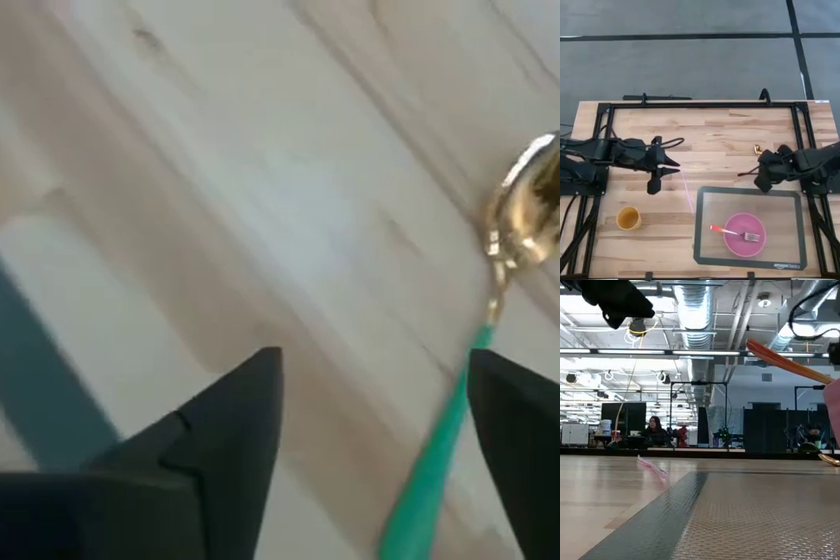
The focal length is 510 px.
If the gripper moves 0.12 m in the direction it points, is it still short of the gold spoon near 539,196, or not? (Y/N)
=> N
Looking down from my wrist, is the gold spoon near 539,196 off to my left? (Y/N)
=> N
